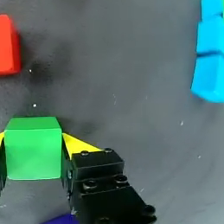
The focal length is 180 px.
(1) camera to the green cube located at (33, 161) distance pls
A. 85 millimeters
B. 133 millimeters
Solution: A.
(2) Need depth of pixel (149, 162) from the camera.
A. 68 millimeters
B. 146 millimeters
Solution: B.
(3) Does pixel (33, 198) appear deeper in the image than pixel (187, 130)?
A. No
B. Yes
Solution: A.
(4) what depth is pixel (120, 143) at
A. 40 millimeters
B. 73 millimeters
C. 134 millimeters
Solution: C.
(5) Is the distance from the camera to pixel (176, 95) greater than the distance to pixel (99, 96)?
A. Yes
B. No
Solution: A.
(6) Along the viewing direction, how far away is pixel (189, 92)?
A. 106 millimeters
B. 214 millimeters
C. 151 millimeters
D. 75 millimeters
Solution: C.
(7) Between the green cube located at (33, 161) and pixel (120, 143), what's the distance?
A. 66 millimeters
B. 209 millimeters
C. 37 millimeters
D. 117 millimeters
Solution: A.
